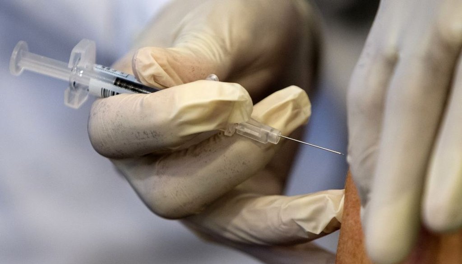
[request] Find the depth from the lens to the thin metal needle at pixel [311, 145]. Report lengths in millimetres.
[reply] Looks like 241 millimetres.
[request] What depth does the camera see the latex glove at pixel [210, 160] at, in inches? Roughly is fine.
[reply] It's about 9 inches away.
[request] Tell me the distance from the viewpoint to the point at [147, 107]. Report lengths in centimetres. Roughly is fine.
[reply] Its depth is about 23 centimetres.
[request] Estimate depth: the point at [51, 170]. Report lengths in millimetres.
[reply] Maybe 329 millimetres.
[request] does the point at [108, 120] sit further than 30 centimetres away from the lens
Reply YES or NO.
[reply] NO.
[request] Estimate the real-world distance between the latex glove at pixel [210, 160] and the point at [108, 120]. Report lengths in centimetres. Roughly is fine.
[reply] They're about 4 centimetres apart.
